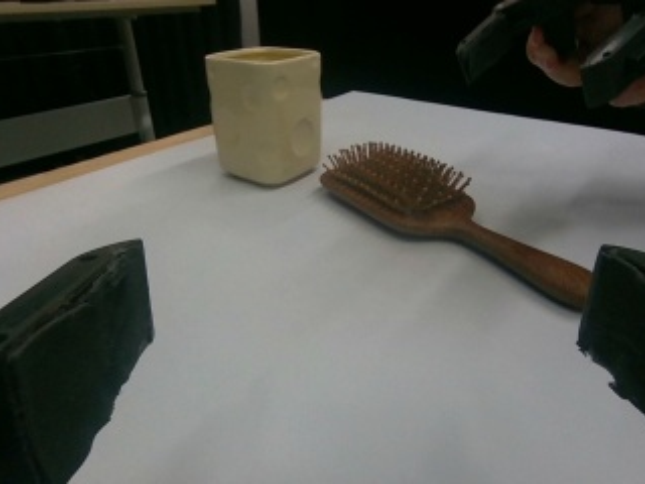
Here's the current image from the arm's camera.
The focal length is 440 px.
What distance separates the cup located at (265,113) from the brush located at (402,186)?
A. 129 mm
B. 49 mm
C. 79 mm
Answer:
A.
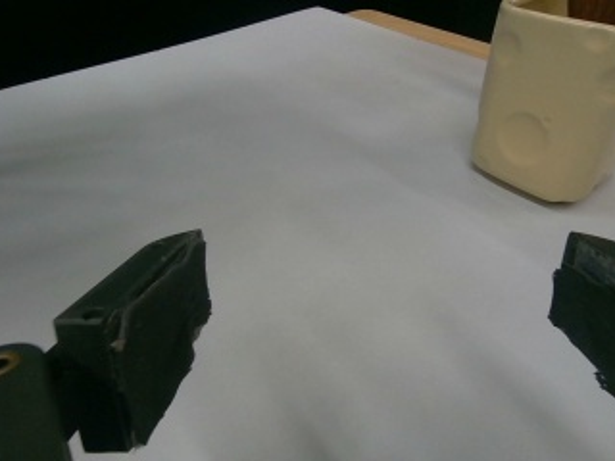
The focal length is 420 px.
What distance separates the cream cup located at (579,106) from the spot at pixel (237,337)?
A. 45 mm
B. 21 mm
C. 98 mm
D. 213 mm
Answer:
D.
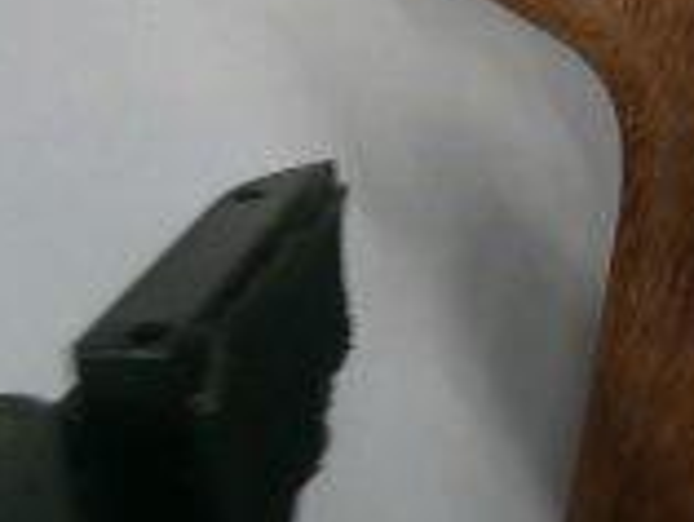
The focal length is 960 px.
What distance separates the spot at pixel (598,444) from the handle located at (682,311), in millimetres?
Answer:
19 mm
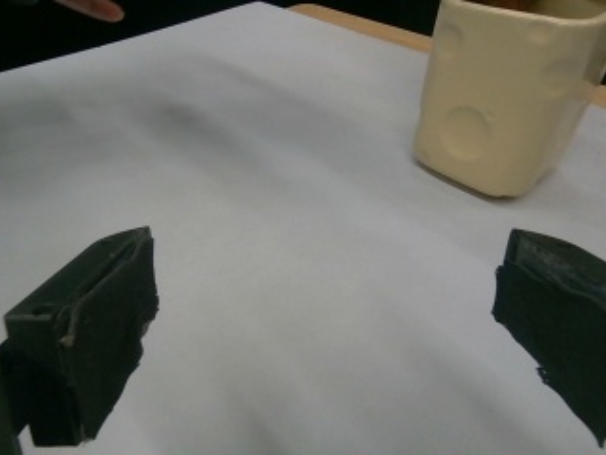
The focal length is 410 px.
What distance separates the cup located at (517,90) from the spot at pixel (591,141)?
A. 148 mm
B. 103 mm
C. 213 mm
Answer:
A.
